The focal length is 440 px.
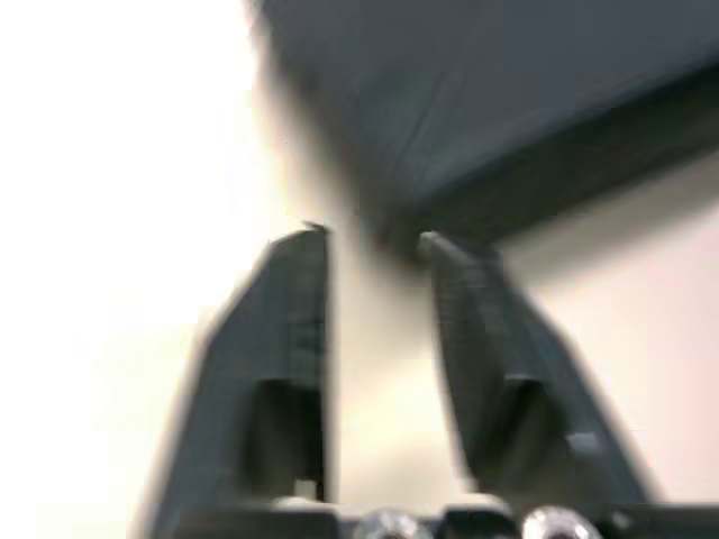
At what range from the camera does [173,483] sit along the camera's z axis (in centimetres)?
5.7

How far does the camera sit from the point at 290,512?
0.179ft

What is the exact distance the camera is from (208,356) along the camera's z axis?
63mm

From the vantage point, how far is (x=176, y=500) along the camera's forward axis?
5.5 centimetres

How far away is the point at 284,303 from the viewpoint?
2.58 inches

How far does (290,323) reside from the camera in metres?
0.063
